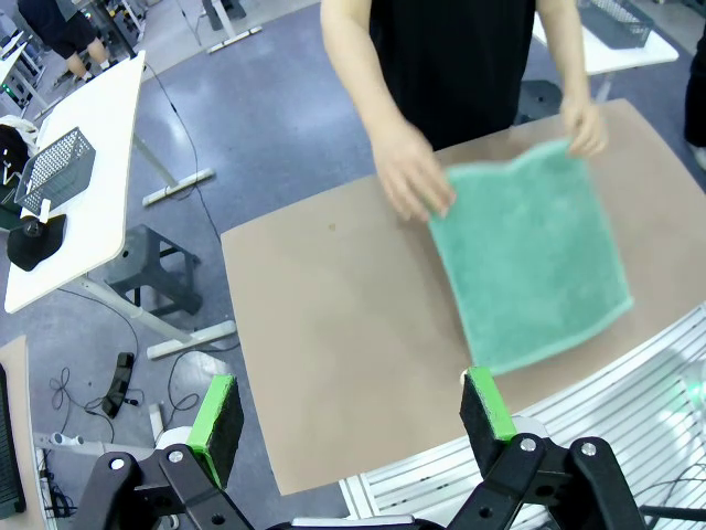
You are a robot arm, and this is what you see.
the spot at pixel (35, 123) vs the spot at pixel (384, 150) nearer: the spot at pixel (384, 150)
the spot at pixel (72, 150) depth value: 106cm
distance from camera to the spot at pixel (324, 504): 144cm
the spot at pixel (201, 261) or the spot at pixel (407, 267) farther away: the spot at pixel (201, 261)
estimated depth of the spot at pixel (210, 336): 177cm
